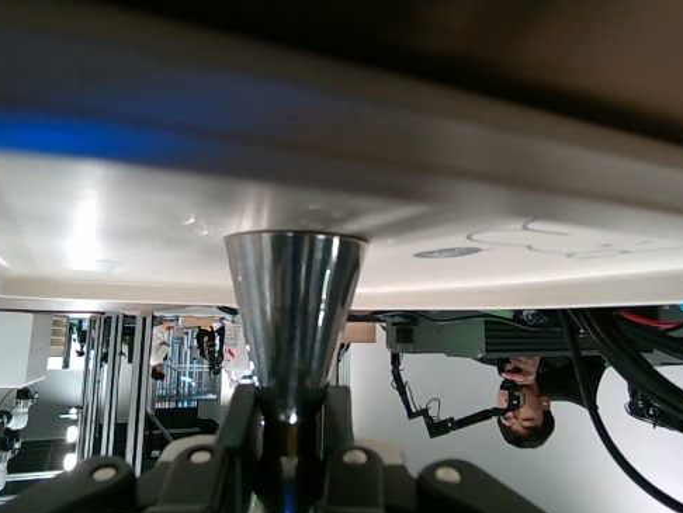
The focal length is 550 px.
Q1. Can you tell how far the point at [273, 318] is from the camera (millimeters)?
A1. roughly 133 mm

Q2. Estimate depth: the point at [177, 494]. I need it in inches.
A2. roughly 4.0 in

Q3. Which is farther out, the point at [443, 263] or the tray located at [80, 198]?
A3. the point at [443, 263]

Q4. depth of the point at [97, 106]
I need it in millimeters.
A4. roughly 48 mm

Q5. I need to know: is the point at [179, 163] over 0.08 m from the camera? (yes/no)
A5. no

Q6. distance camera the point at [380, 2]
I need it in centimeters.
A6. roughly 4.5 cm

